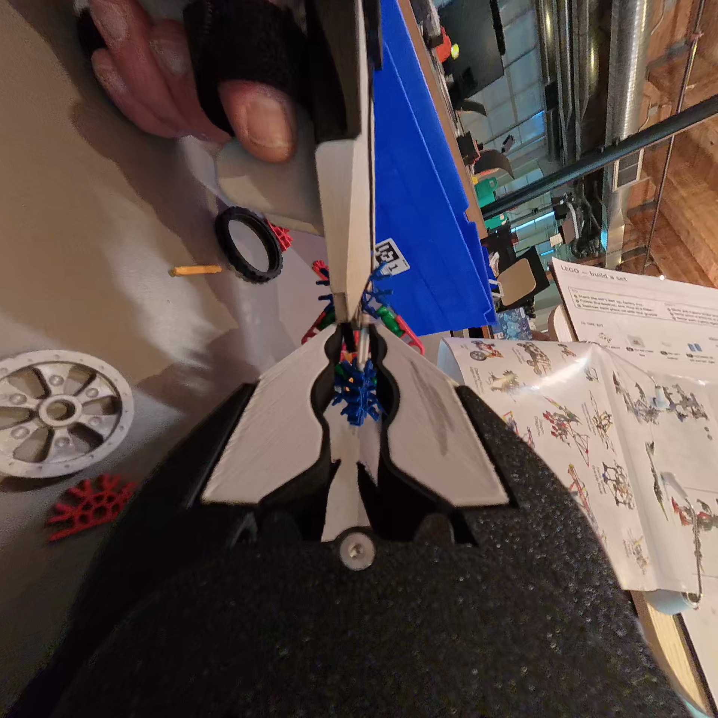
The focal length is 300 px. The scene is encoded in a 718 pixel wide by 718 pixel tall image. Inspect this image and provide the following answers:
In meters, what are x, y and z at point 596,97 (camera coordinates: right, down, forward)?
(3.509, -3.863, 4.455)

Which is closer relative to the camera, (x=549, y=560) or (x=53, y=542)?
(x=549, y=560)

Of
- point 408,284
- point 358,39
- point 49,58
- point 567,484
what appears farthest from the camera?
point 408,284

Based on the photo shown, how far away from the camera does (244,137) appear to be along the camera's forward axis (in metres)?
0.099

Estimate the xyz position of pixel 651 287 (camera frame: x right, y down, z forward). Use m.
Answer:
(0.372, -0.091, 0.383)

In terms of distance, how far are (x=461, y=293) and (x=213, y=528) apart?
1.023ft

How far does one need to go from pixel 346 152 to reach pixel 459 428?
0.093 m

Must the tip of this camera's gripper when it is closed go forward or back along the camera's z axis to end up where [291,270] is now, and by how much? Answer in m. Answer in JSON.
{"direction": "forward", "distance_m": 0.065}

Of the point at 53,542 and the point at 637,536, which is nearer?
the point at 53,542

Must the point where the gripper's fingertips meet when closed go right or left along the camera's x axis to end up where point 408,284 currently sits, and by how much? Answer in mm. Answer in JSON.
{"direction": "right", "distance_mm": 53}

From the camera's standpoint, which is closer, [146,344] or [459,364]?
[146,344]

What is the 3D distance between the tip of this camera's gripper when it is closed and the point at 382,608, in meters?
0.120

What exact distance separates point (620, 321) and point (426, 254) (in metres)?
0.244

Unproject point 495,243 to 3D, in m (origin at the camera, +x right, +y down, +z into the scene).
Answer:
(1.219, -1.033, 2.687)

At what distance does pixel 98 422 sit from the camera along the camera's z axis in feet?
0.328

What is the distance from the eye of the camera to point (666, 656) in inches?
7.96

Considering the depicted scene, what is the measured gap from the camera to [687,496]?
245 mm

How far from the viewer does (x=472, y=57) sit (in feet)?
14.253

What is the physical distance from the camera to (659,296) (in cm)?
37.6

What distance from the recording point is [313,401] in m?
0.091

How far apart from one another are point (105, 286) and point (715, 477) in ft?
1.516

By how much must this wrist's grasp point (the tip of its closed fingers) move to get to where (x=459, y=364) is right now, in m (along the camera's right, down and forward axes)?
(0.079, 0.019, 0.085)

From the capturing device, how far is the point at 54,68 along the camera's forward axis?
0.395 ft

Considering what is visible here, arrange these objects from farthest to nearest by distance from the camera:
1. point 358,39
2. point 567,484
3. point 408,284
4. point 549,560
point 408,284
point 567,484
point 358,39
point 549,560

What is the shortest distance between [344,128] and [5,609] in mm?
164

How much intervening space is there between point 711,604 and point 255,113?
1.339 ft

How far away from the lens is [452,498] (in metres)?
0.064
